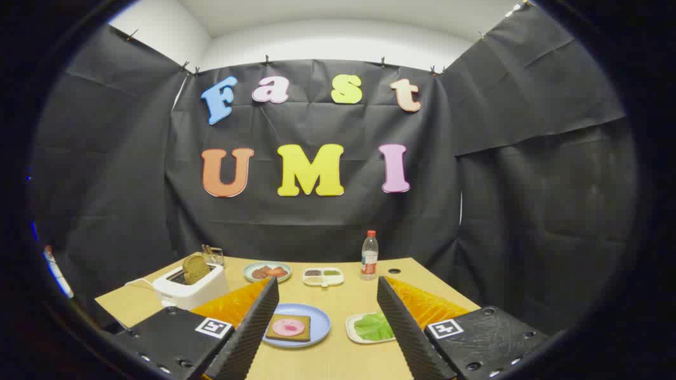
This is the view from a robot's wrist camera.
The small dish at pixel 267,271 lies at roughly 0.74 m from the camera.
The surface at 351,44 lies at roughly 1.13 m from the camera.
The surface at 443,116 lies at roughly 1.08 m from the camera.
